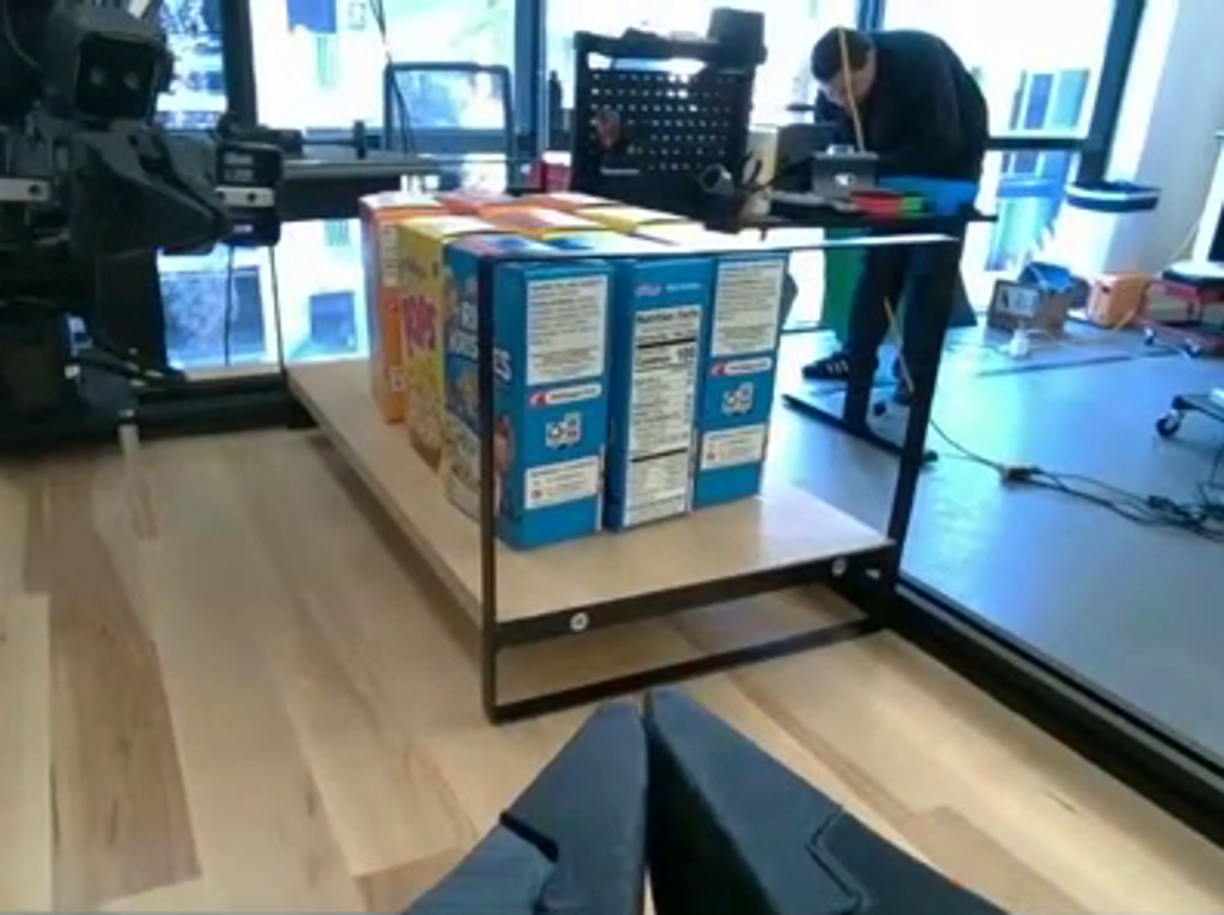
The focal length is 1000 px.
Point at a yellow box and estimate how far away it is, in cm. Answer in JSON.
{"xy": [427, 232], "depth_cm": 47.4}
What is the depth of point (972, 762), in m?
0.385
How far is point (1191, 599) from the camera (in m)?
2.361
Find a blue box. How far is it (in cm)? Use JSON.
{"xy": [741, 352], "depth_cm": 46.1}
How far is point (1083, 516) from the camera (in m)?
2.799
